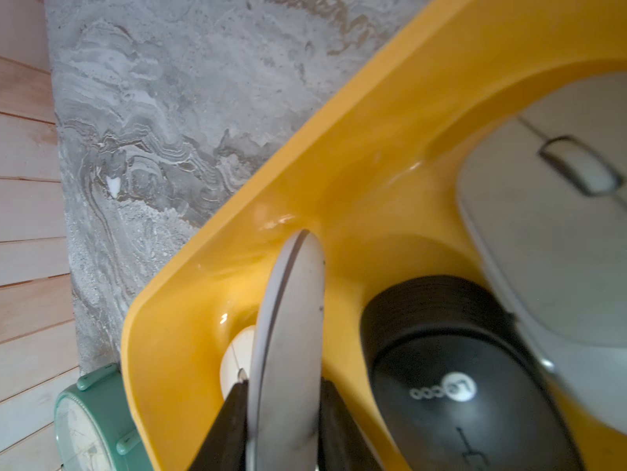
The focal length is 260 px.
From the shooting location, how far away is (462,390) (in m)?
0.09

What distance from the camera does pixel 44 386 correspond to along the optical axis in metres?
0.32

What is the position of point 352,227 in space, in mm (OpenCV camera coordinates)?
(18, -3, 131)

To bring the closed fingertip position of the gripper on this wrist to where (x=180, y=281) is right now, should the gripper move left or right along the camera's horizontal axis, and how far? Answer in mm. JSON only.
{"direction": "left", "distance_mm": 51}

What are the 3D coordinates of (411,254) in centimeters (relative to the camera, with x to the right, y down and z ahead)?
(4.2, 0.8, 12.2)

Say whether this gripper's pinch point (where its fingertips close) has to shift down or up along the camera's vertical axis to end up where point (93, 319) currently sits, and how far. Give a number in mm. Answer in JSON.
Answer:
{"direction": "down", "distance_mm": 32}

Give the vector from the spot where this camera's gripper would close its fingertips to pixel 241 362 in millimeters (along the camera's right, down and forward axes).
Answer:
(-30, 15, 52)

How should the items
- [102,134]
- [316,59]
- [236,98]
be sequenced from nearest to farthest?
[316,59] → [236,98] → [102,134]

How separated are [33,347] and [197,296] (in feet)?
1.19

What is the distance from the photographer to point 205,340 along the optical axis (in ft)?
0.53

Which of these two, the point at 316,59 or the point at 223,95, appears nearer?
the point at 316,59

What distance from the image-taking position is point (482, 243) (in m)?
0.09

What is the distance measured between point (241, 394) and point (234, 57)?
0.524ft

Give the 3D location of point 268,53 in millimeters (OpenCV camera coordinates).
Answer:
(-25, -91, 140)

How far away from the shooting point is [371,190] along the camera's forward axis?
0.12 meters

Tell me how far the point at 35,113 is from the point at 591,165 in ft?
1.54

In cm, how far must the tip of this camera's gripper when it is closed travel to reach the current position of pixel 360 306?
5.6

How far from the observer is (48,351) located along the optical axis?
0.32 metres

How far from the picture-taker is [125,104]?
0.19 m

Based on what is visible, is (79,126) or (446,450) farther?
(79,126)

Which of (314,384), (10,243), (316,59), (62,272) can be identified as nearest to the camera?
(314,384)

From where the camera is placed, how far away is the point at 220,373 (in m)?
0.16

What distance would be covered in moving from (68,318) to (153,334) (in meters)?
0.34

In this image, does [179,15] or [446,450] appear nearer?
[446,450]

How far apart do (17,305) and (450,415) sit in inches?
18.21

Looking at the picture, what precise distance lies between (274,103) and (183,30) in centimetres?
8.3

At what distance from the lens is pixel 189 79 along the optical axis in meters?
0.16
